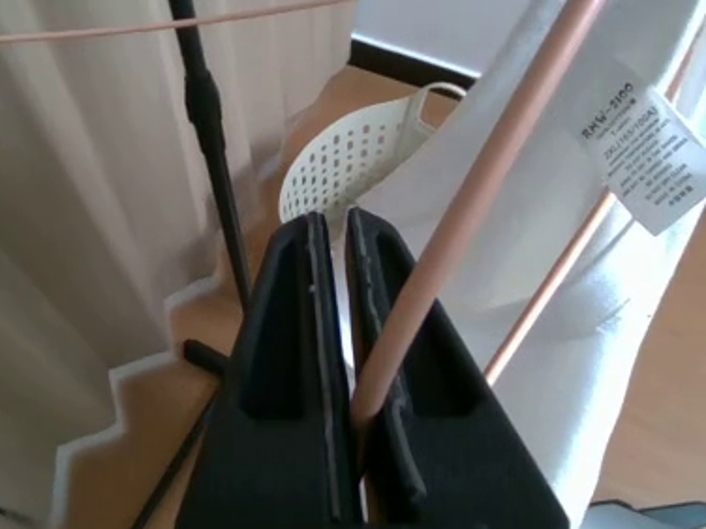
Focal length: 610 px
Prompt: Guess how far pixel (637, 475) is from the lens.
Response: 1211 mm

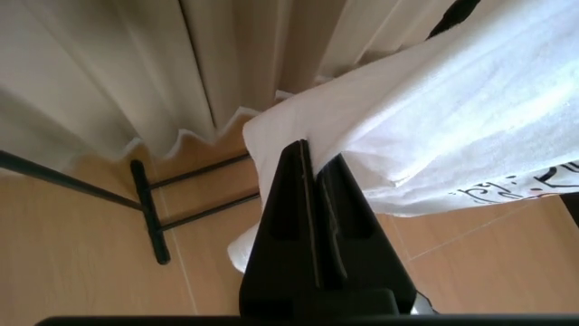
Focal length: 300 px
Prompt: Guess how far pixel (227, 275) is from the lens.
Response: 1092 mm

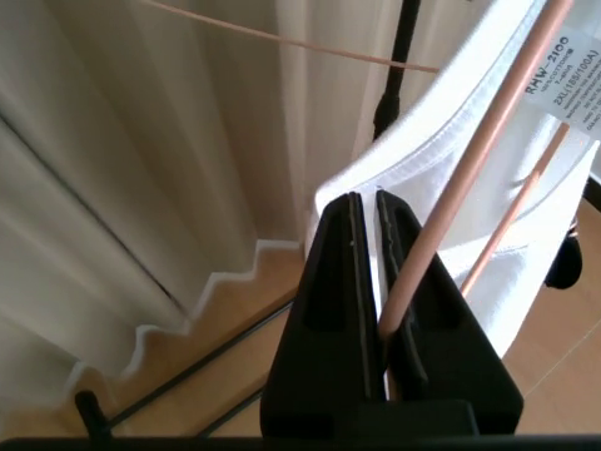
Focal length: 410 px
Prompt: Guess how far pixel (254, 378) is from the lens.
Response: 1189 mm

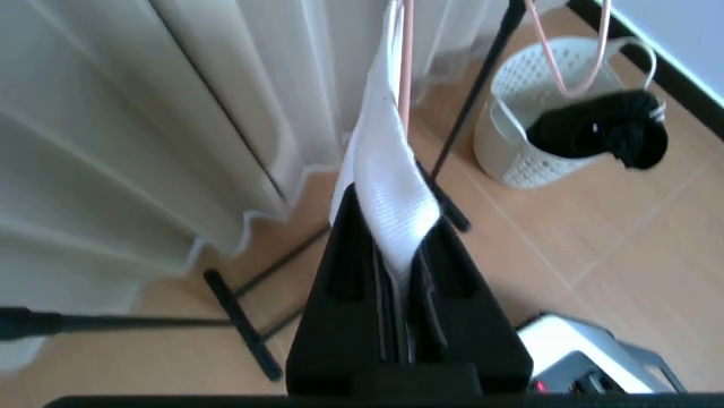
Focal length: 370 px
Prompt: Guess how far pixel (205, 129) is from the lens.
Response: 698 mm

